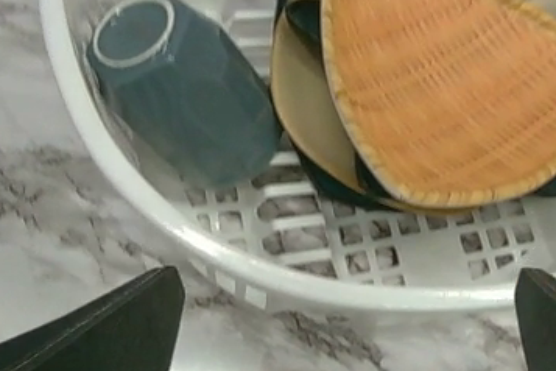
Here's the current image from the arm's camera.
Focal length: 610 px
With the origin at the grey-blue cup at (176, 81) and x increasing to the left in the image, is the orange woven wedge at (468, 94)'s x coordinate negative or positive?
negative
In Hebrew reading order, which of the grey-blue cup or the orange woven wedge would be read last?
the grey-blue cup
